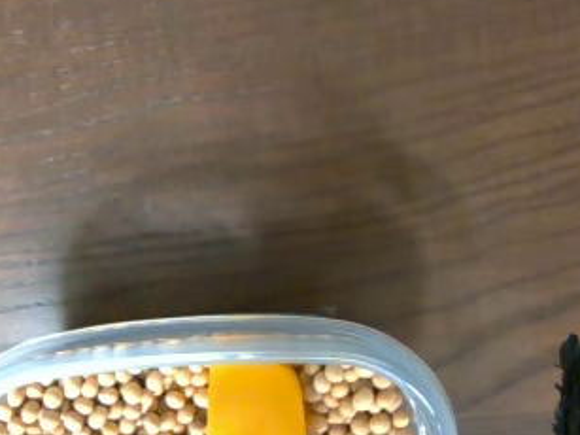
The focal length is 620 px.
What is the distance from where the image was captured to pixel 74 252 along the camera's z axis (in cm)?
24.5

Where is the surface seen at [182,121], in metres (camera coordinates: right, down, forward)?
(-0.043, -0.038, 0.239)

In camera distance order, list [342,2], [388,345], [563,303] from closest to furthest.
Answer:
[388,345], [342,2], [563,303]

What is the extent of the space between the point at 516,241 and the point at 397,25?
0.326 ft

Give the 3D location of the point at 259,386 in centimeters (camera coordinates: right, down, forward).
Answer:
(-1.0, 5.3, 19.2)

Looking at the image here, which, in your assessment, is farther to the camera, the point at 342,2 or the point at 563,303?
the point at 563,303

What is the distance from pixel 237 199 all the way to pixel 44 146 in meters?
0.080

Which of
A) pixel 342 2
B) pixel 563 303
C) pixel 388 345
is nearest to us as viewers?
pixel 388 345

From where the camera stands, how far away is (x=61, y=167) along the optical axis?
23.8 cm

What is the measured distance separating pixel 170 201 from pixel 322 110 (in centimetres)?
7.0

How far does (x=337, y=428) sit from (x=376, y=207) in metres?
0.088

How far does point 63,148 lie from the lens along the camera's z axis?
0.777ft

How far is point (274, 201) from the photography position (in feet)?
0.813

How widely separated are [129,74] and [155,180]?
0.043 meters

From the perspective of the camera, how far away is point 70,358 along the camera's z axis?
180 millimetres

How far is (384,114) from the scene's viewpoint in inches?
9.64

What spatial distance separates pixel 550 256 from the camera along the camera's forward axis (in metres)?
0.261

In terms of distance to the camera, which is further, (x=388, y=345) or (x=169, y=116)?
(x=169, y=116)

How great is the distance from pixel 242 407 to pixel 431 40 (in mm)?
153

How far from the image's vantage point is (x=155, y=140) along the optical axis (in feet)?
0.785

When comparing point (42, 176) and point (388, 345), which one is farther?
point (42, 176)

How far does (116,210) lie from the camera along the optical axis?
0.243 meters

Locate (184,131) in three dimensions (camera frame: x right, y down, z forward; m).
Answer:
(-0.042, -0.034, 0.240)
